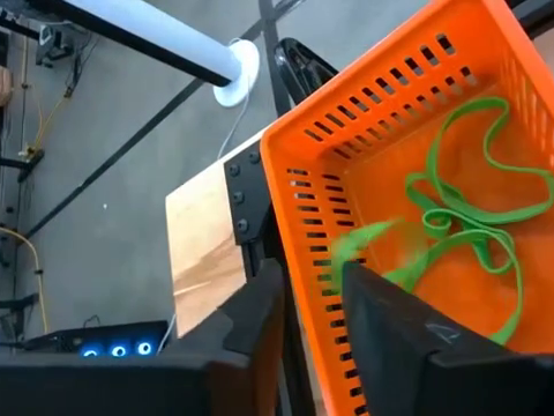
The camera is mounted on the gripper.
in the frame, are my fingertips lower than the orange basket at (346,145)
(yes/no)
Yes.
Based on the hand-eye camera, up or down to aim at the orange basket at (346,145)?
In image space, the end effector points at the orange basket at (346,145) after moving up.
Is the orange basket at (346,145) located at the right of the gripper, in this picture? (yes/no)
yes
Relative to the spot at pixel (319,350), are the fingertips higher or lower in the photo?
The fingertips are higher in the photo.
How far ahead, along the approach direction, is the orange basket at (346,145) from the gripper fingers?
Along the gripper's pointing direction, the orange basket at (346,145) lies ahead of the fingertips by 0.102m.
